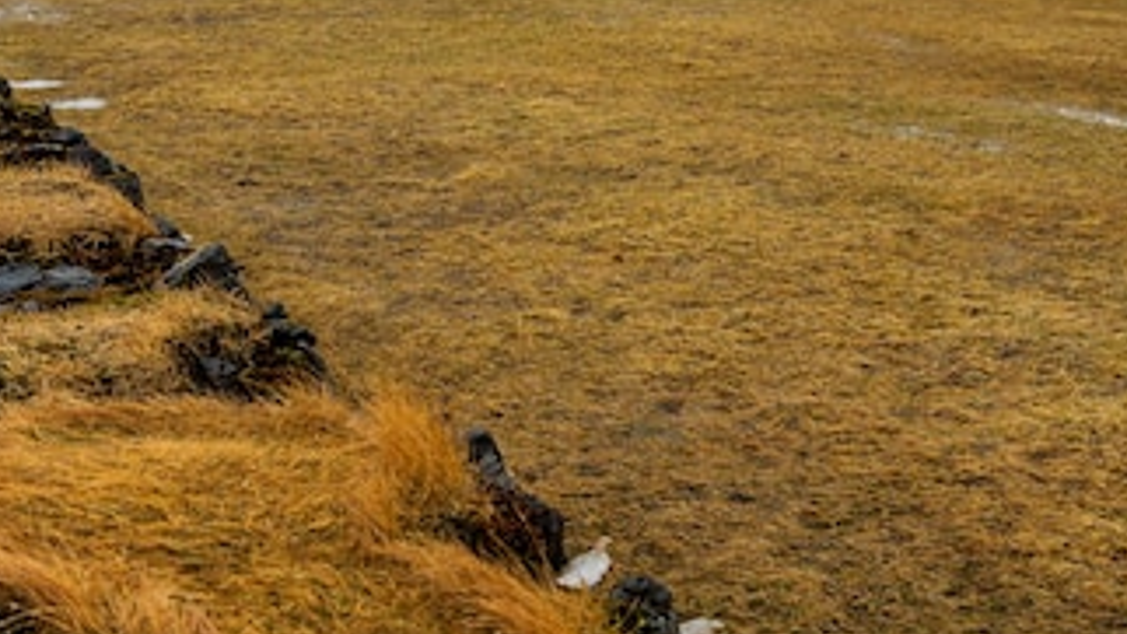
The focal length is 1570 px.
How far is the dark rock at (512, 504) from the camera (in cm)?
305.9
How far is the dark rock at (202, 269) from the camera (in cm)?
441.2
